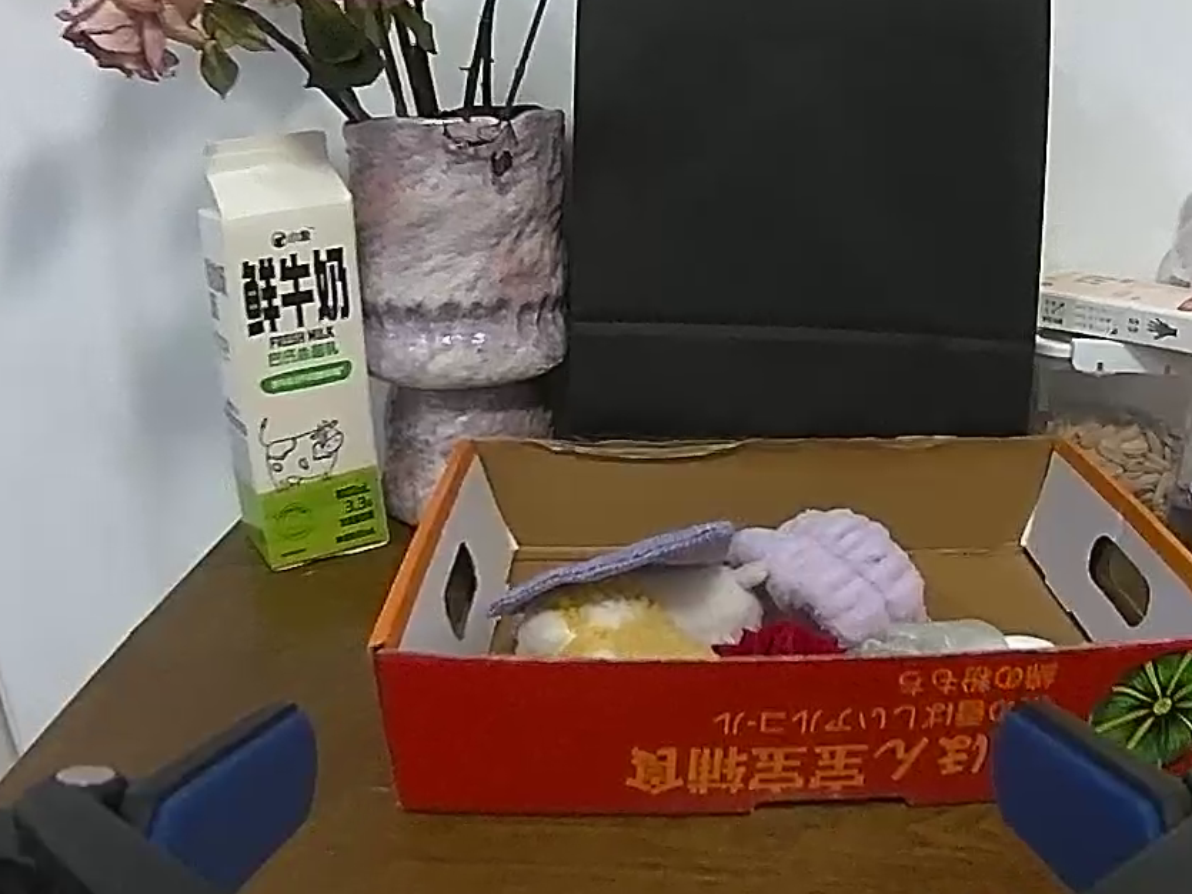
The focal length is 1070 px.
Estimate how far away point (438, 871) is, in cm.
34.6
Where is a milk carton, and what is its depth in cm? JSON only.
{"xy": [276, 220], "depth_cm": 51.6}
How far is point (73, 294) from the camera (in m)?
0.70
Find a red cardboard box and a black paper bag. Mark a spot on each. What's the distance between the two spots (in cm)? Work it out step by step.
Red cardboard box: pixel (1021, 536), depth: about 58.3 cm
Black paper bag: pixel (807, 150), depth: about 53.8 cm
Gap in the image plane: about 24.2 cm
Depth gap = 58.3 - 53.8 = 4.5 cm
Distance = sqrt(gap in the image plane^2 + depth gap^2) = sqrt(24.2^2 + 4.5^2) = 24.6 cm
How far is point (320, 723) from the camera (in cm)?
42.9
